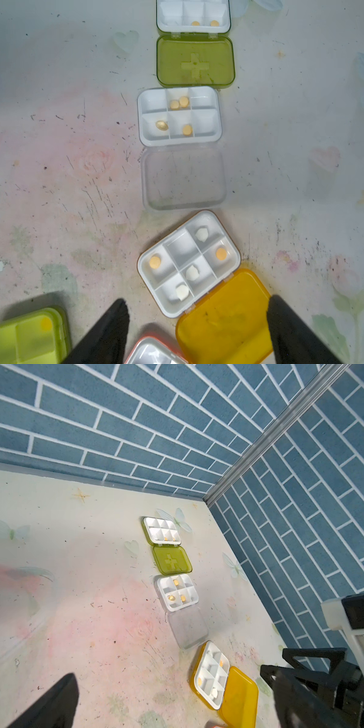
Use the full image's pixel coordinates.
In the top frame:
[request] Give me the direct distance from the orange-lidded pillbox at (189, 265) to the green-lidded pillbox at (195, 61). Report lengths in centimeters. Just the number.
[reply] 24.0
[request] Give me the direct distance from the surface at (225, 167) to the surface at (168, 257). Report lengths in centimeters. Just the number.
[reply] 11.8
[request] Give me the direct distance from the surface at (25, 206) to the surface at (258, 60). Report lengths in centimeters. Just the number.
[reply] 33.9
